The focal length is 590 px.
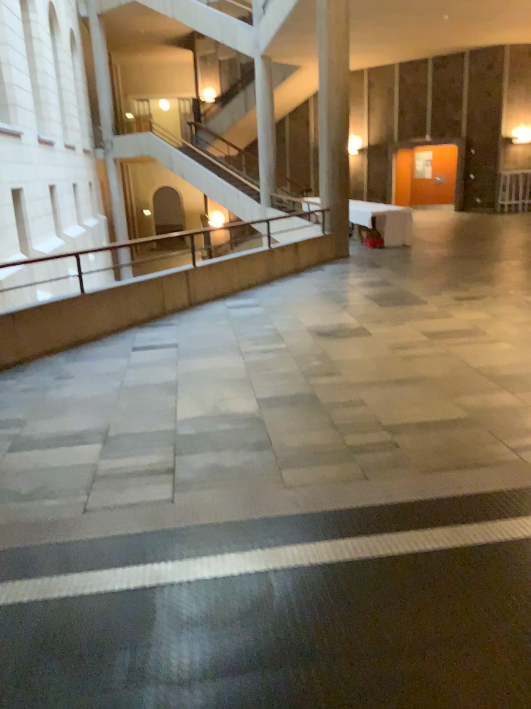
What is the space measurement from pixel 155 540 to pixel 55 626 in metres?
0.62

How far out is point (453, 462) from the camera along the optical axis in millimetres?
3293

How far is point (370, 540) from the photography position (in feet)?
8.52

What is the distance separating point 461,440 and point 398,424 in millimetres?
425

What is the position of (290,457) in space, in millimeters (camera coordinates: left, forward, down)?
(-153, 3457, 648)

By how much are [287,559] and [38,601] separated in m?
1.01

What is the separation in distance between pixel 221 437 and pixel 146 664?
1.87 metres

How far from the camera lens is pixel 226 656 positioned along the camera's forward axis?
1972mm

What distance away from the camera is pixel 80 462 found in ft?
11.5

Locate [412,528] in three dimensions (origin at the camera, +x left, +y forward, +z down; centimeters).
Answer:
(-67, 266, 82)

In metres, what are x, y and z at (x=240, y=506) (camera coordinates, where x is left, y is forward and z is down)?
(0.12, 2.95, 0.80)

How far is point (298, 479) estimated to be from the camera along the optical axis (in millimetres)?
3197

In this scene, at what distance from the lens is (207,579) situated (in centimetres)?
240

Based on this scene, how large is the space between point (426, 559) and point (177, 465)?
155 centimetres

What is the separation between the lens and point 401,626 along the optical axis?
2.07 meters

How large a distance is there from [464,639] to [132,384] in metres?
3.31

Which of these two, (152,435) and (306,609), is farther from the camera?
(152,435)

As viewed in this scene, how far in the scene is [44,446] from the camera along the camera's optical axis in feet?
12.3

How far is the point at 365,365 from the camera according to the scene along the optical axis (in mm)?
4871
